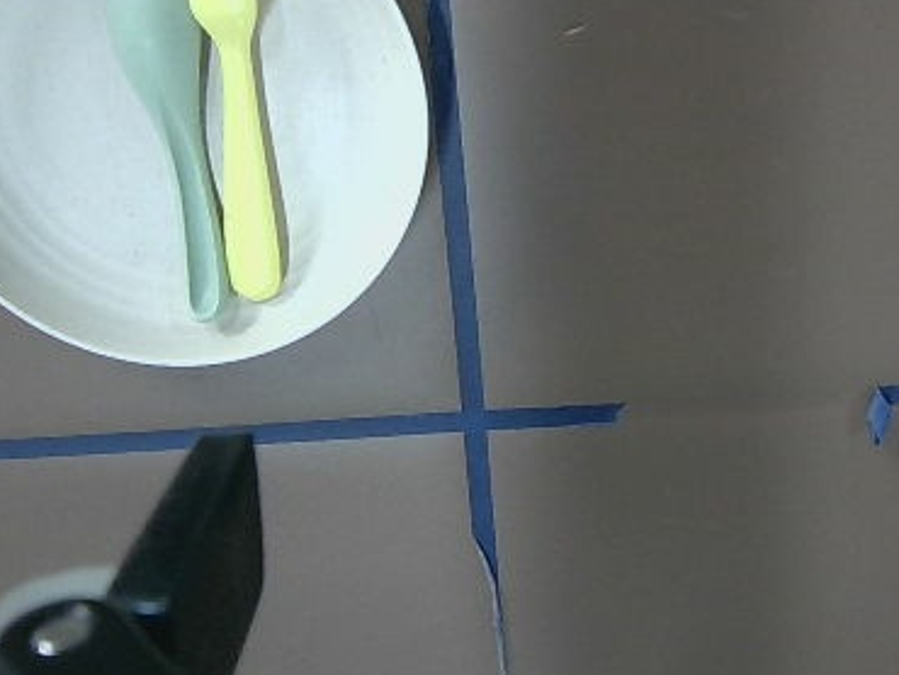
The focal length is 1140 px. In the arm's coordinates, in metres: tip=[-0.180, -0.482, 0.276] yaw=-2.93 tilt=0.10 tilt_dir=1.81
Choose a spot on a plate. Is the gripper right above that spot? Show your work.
Plate: pixel (35, 161)
Spot straight below the gripper: (559, 60)
Offset right in the picture ≈ -0.204 m
Offset up in the picture ≈ -0.035 m
Picture right, in the arm's axes = (cos(yaw), sin(yaw)) = (cos(-2.93), sin(-2.93)) = (-0.978, -0.210)
Picture up, in the arm's axes = (-sin(yaw), cos(yaw)) = (0.210, -0.978)
Move = offset right × picture right + offset up × picture up = -0.204 × (-0.978, -0.210) + (-0.035) × (0.210, -0.978) = (0.192, 0.077) m
Target = tip + move = (-0.180, -0.482) + (0.192, 0.077) = (0.012, -0.405) m
Distance to move = √(0.192² + 0.077²) = 0.207 m
Lined up (within 0.02 m)? 0.207 ≥ 0.02, so no
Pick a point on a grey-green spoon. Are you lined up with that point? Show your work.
Grey-green spoon: pixel (159, 40)
Spot straight below the gripper: (559, 60)
Offset right in the picture ≈ -0.146 m
Offset up in the picture ≈ 0.014 m
Picture right, in the arm's axes = (cos(yaw), sin(yaw)) = (cos(-2.93), sin(-2.93)) = (-0.978, -0.210)
Picture up, in the arm's axes = (-sin(yaw), cos(yaw)) = (0.210, -0.978)
Move = offset right × picture right + offset up × picture up = -0.146 × (-0.978, -0.210) + 0.014 × (0.210, -0.978) = (0.146, 0.017) m
Target = tip + move = (-0.180, -0.482) + (0.146, 0.017) = (-0.034, -0.465) m
Distance to move = √(0.146² + 0.017²) = 0.147 m
Lined up (within 0.02 m)? 0.147 ≥ 0.02, so no
